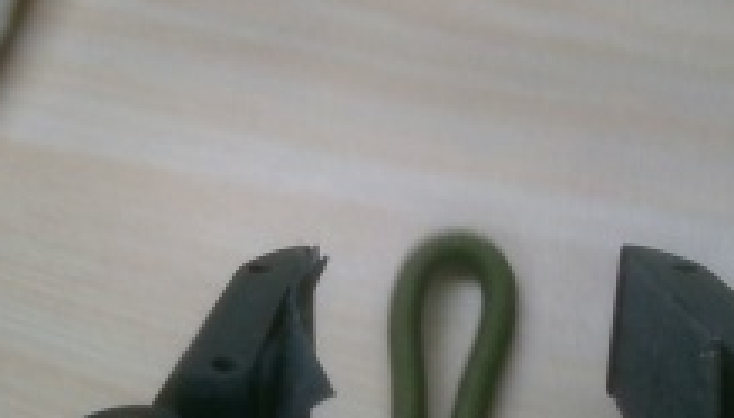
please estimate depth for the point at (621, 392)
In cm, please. 10.4
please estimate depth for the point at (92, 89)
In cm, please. 20.9
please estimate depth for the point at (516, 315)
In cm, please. 14.7
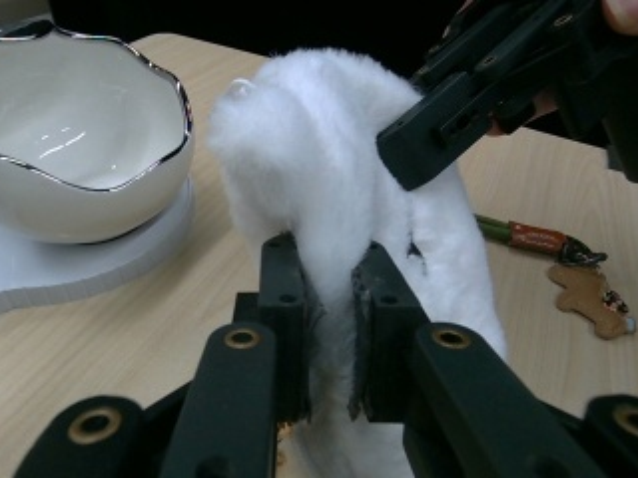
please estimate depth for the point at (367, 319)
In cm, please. 8.2
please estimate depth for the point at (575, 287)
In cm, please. 28.6
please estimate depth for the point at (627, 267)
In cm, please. 31.1
